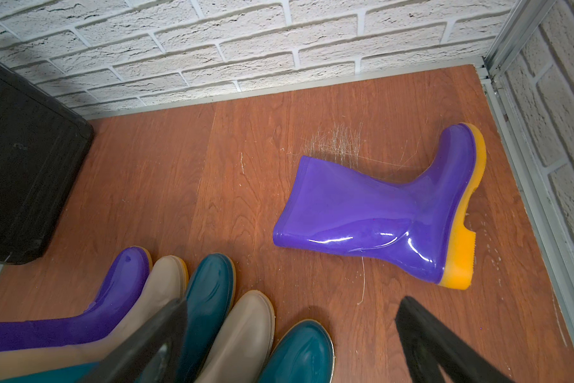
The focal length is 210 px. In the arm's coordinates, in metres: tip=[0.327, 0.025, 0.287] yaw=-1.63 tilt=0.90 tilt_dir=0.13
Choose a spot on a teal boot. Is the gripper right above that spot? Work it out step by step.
Teal boot: at (302, 359)
Going straight down, the gripper lands at: (334, 294)
Error right in the image ≈ -0.045 m
Error up in the image ≈ -0.074 m
Image right, in the arm's axes = (cos(yaw), sin(yaw)) = (cos(-1.63), sin(-1.63)) = (-0.059, -0.998)
Image up, in the arm's axes = (-sin(yaw), cos(yaw)) = (0.998, -0.059)
Move = error right · image right + error up · image up = -0.045 · (-0.059, -0.998) + (-0.074) · (0.998, -0.059) = (-0.071, 0.049) m
New position = tip + move = (0.327, 0.025) + (-0.071, 0.049) = (0.256, 0.074) m
Distance to move = √((-0.071)² + 0.049²) = 0.086 m
Lined up (within 0.02 m)? 0.086 ≥ 0.02, so no
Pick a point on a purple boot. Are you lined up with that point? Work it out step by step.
Purple boot: at (351, 214)
Going straight down, the gripper lands at: (334, 294)
Error right in the image ≈ 0.037 m
Error up in the image ≈ 0.105 m
Image right, in the arm's axes = (cos(yaw), sin(yaw)) = (cos(-1.63), sin(-1.63)) = (-0.059, -0.998)
Image up, in the arm's axes = (-sin(yaw), cos(yaw)) = (0.998, -0.059)
Move = error right · image right + error up · image up = 0.037 · (-0.059, -0.998) + 0.105 · (0.998, -0.059) = (0.103, -0.043) m
New position = tip + move = (0.327, 0.025) + (0.103, -0.043) = (0.430, -0.018) m
Distance to move = √(0.103² + (-0.043)²) = 0.112 m
Lined up (within 0.02 m)? 0.112 ≥ 0.02, so no
